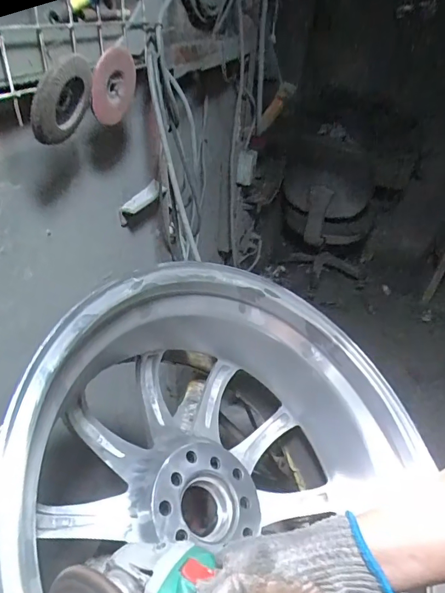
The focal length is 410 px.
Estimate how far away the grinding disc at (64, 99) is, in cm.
46.9
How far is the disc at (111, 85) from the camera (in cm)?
55.3
